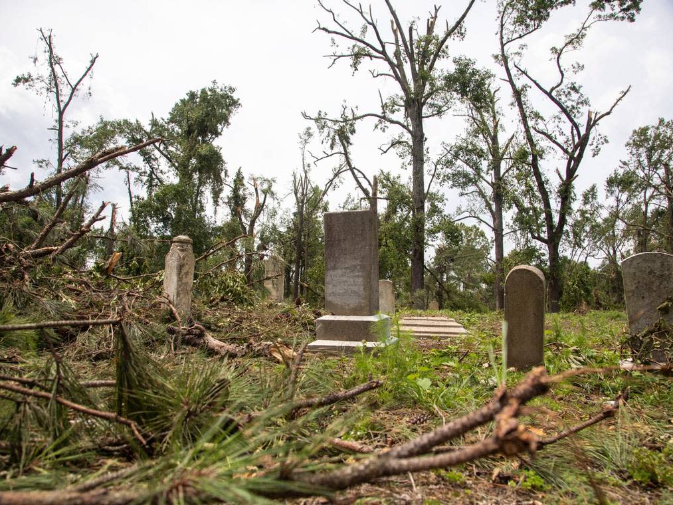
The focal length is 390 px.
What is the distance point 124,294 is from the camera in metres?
4.60

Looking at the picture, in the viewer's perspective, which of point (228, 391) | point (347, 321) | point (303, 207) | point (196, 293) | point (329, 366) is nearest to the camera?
point (228, 391)

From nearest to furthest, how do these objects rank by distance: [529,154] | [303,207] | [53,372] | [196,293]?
[53,372]
[196,293]
[529,154]
[303,207]

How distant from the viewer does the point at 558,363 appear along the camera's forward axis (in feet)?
14.8

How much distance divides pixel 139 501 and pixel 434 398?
2.45 meters

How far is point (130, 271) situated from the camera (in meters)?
7.83

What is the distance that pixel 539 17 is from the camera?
16.4 meters

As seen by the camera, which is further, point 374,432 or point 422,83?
point 422,83

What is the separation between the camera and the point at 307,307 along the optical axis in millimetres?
8374

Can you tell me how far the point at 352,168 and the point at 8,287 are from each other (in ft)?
63.1

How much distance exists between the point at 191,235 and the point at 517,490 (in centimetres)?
2341

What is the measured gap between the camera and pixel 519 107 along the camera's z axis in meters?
17.7

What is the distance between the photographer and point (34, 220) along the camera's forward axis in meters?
5.47

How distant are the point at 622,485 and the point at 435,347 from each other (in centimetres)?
418

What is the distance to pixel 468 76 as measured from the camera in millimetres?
17437

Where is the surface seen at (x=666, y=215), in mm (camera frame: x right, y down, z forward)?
(21400, -2396, 25446)

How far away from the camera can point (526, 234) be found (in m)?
19.7

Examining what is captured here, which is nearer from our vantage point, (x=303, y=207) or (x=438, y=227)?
(x=438, y=227)

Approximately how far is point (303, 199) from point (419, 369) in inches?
961

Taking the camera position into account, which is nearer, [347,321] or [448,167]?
[347,321]

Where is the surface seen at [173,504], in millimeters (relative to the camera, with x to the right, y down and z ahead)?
(-345, 532, 824)

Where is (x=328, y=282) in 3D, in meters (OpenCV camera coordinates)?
(-0.12, 0.46, 6.07)

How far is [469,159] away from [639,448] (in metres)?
19.3
